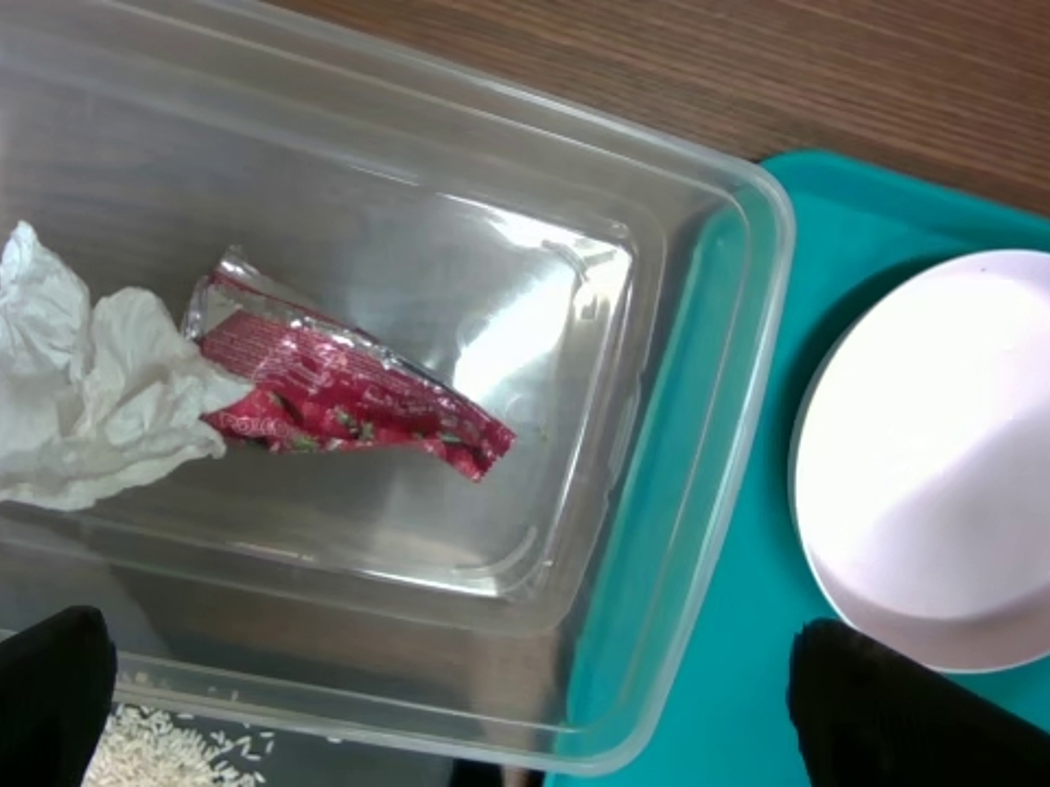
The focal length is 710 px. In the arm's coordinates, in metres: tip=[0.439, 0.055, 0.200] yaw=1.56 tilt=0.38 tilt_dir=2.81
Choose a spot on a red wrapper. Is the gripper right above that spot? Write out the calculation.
Red wrapper: at (344, 396)
Going straight down, the gripper lands at: (393, 443)
Offset right in the picture ≈ -0.018 m
Offset up in the picture ≈ 0.018 m
Picture right, in the arm's axes = (cos(yaw), sin(yaw)) = (cos(1.56), sin(1.56)) = (0.011, 1.000)
Picture up, in the arm's axes = (-sin(yaw), cos(yaw)) = (-1.000, 0.011)
Move = offset right * picture right + offset up * picture up = -0.018 * (0.011, 1.000) + 0.018 * (-1.000, 0.011) = (-0.018, -0.018) m
Goal = tip + move = (0.439, 0.055) + (-0.018, -0.018) = (0.421, 0.037) m
Length of the move = sqrt((-0.018)^2 + (-0.018)^2) = 0.025 m
Lined up (within 0.02 m)? 0.025 >= 0.02, so no
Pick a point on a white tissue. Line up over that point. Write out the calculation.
White tissue: at (110, 385)
Going straight down, the gripper lands at: (393, 443)
Offset right in the picture ≈ -0.096 m
Offset up in the picture ≈ 0.023 m
Picture right, in the arm's axes = (cos(yaw), sin(yaw)) = (cos(1.56), sin(1.56)) = (0.011, 1.000)
Picture up, in the arm's axes = (-sin(yaw), cos(yaw)) = (-1.000, 0.011)
Move = offset right * picture right + offset up * picture up = -0.096 * (0.011, 1.000) + 0.023 * (-1.000, 0.011) = (-0.024, -0.096) m
Goal = tip + move = (0.439, 0.055) + (-0.024, -0.096) = (0.415, -0.041) m
Length of the move = sqrt((-0.024)^2 + (-0.096)^2) = 0.099 m
Already lined up (within 0.02 m)? 0.099 >= 0.02, so no
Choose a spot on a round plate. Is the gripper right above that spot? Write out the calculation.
Round plate: at (974, 433)
Going straight down, the gripper lands at: (393, 443)
Offset right in the picture ≈ 0.262 m
Offset up in the picture ≈ -0.001 m
Picture right, in the arm's axes = (cos(yaw), sin(yaw)) = (cos(1.56), sin(1.56)) = (0.011, 1.000)
Picture up, in the arm's axes = (-sin(yaw), cos(yaw)) = (-1.000, 0.011)
Move = offset right * picture right + offset up * picture up = 0.262 * (0.011, 1.000) + (-0.001) * (-1.000, 0.011) = (0.004, 0.262) m
Goal = tip + move = (0.439, 0.055) + (0.004, 0.262) = (0.443, 0.317) m
Length of the move = sqrt(0.004^2 + 0.262^2) = 0.262 m
Lined up (within 0.02 m)? 0.262 >= 0.02, so no
